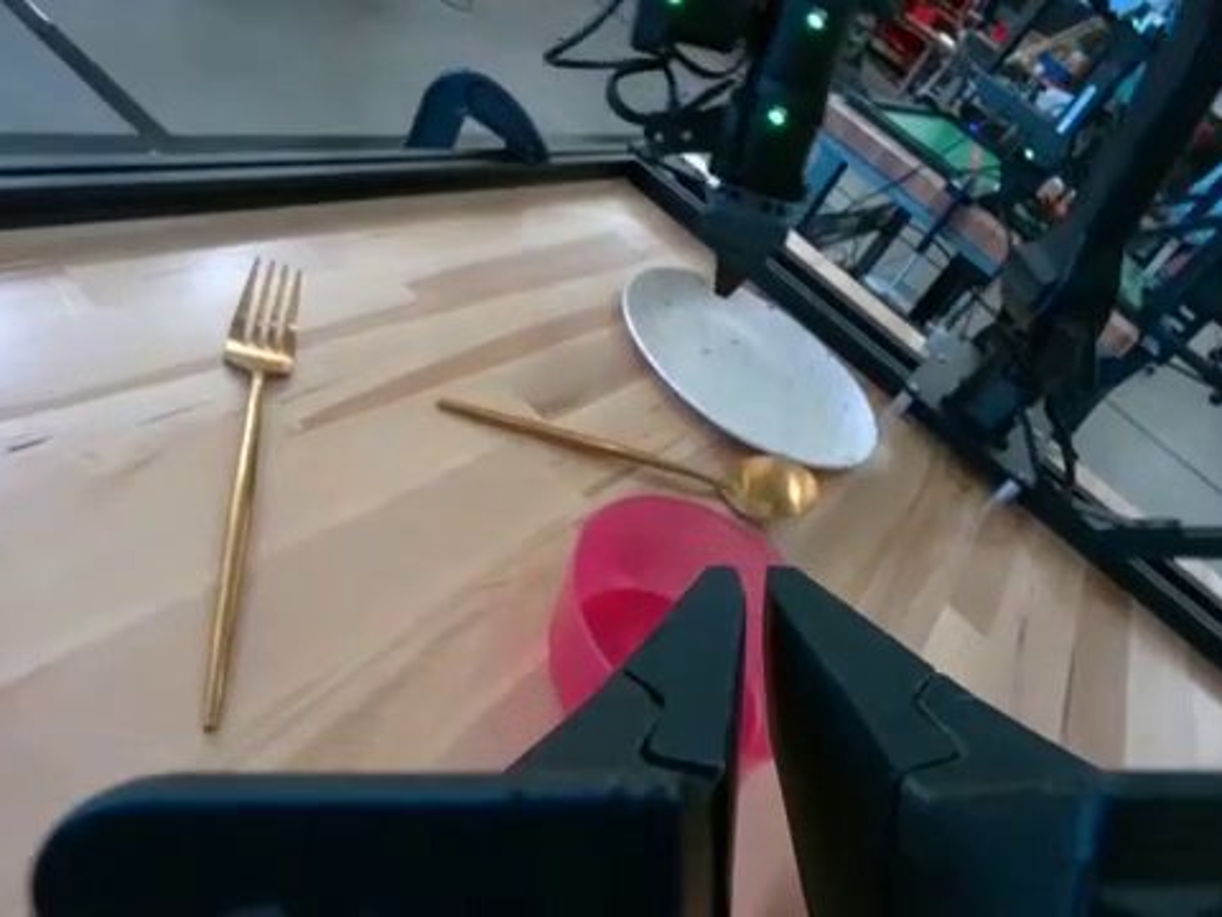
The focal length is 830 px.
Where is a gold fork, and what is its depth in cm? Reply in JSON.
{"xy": [258, 352], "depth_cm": 35.3}
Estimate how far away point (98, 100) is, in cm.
196.9
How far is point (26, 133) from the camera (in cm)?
175.1
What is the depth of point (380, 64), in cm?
297.9
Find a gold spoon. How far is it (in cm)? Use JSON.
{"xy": [772, 487], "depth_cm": 46.8}
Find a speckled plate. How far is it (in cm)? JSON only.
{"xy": [726, 347], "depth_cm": 60.5}
